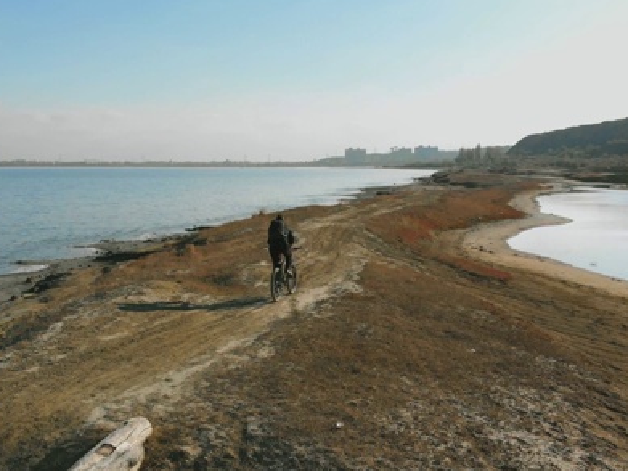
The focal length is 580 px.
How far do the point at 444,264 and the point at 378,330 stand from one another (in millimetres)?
12984

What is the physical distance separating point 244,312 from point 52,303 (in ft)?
23.2

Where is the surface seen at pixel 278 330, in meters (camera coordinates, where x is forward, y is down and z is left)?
(14.84, 2.43, 0.92)

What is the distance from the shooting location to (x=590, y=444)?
9429 mm

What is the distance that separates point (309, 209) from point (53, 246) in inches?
819

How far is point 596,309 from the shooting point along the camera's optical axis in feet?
67.3

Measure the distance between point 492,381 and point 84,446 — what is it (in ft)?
25.8

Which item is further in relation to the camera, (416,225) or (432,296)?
(416,225)

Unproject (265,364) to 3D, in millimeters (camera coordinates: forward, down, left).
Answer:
(12331, 2739, 1037)

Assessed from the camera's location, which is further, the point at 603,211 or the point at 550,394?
the point at 603,211

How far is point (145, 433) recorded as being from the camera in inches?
345

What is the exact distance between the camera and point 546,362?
1351 centimetres

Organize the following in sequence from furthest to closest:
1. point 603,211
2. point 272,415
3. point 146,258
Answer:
point 603,211
point 146,258
point 272,415

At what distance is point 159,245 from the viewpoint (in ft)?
125

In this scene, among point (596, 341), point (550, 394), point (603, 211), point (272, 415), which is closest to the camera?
point (272, 415)

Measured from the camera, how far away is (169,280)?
20786 mm

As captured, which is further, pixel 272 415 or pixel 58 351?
pixel 58 351

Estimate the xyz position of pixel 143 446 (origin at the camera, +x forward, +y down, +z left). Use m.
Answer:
(8.69, 3.20, 2.59)

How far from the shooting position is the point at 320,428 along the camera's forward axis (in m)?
9.31

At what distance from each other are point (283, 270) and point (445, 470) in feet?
36.1

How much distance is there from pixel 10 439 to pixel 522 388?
938 cm

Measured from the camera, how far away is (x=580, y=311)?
65.9 ft

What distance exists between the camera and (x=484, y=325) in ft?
53.3
